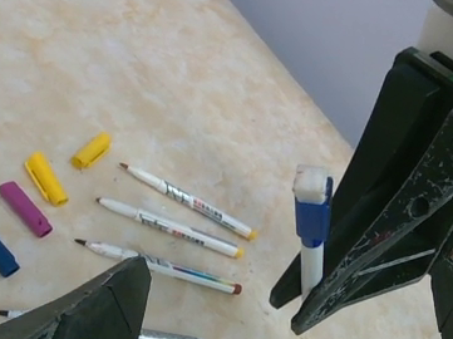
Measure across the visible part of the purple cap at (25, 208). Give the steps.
Actual size ≈ 4.4 cm
Opposite edges: (4, 183), (47, 234)
Size in pixels = √((47 − 4)² + (234 − 183)²) = 67 px
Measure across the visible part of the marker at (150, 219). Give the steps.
Actual size ≈ 12.9 cm
Opposite edges: (97, 199), (242, 254)
Size in pixels = √((242 − 97)² + (254 − 199)²) = 155 px
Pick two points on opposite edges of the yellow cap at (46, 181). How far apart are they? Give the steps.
Actual size ≈ 4.1 cm
Opposite edges: (31, 156), (60, 203)
Size in pixels = √((60 − 31)² + (203 − 156)²) = 55 px
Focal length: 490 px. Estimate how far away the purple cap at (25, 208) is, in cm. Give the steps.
Distance = focal length × actual size / size in pixels = 490 × 4.4 / 67 = 32.2 cm
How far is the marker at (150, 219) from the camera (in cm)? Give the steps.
Distance = focal length × actual size / size in pixels = 490 × 12.9 / 155 = 40.8 cm
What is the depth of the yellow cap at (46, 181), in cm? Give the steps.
Distance = focal length × actual size / size in pixels = 490 × 4.1 / 55 = 36.5 cm
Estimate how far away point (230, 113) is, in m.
0.56
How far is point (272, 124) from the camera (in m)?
0.61
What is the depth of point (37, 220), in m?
0.32
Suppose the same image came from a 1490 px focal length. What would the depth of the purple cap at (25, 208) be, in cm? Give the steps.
Distance = focal length × actual size / size in pixels = 1490 × 4.4 / 67 = 97.9 cm
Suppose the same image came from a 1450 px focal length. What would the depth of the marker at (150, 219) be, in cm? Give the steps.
Distance = focal length × actual size / size in pixels = 1450 × 12.9 / 155 = 120.7 cm
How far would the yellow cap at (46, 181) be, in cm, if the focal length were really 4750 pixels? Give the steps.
Distance = focal length × actual size / size in pixels = 4750 × 4.1 / 55 = 354.1 cm
